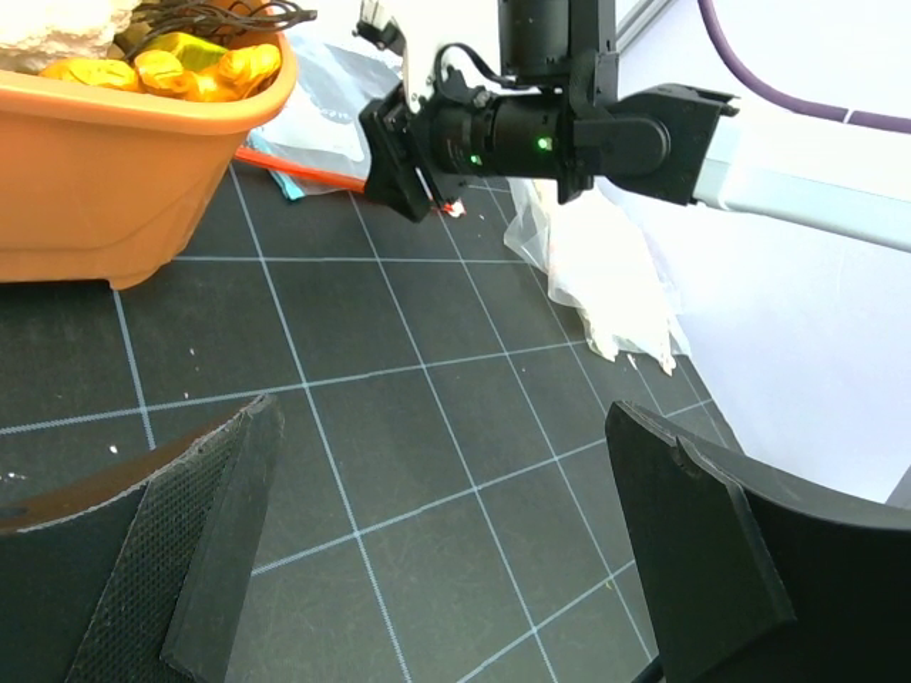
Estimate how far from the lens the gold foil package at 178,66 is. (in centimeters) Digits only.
23.8
